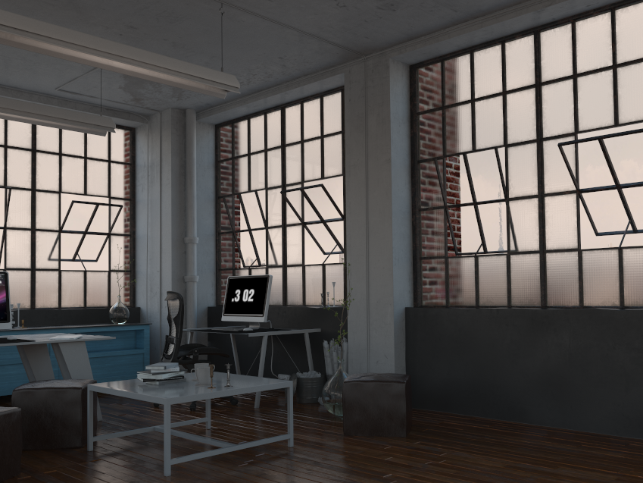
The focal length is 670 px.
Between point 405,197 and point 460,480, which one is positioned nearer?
point 460,480

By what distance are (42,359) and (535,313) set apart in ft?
14.2

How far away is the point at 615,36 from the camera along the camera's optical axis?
503 centimetres

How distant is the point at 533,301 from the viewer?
212 inches

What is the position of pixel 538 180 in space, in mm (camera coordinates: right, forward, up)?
(1743, 5371, 485)

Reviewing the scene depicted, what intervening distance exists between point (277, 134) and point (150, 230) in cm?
202

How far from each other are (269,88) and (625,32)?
366cm

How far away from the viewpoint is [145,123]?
8405mm

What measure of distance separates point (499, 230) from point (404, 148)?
119 centimetres

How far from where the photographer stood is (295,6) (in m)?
5.27

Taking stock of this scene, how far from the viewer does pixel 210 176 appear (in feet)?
27.5

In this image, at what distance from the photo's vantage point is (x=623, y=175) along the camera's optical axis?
4864 millimetres

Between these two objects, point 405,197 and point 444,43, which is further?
point 405,197

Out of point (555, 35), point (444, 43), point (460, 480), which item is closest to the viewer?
point (460, 480)

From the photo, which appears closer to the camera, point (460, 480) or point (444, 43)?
point (460, 480)

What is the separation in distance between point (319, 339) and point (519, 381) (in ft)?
7.37

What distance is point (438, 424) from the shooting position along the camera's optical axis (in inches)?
205

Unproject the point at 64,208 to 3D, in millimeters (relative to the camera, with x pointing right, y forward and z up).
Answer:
(-13728, 36262, 1731)

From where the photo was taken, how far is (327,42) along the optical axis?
6015mm

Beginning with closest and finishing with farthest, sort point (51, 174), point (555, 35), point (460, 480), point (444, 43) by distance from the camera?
point (460, 480), point (555, 35), point (444, 43), point (51, 174)

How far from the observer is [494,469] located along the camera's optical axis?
3.86m

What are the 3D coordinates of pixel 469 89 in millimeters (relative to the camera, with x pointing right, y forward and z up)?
(1297, 5919, 1328)

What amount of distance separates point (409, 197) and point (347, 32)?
157 cm
